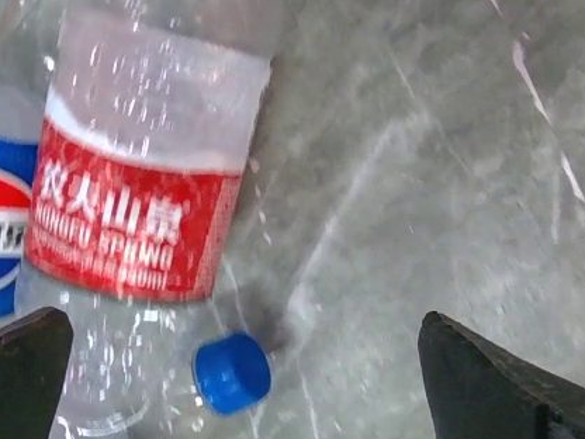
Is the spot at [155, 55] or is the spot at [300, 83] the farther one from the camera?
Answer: The spot at [300, 83]
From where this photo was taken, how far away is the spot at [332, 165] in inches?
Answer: 9 inches
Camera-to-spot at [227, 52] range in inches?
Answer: 8 inches
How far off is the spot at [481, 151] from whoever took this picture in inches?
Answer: 9 inches
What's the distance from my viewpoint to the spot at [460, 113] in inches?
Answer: 8 inches
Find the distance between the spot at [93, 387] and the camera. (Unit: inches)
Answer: 8 inches
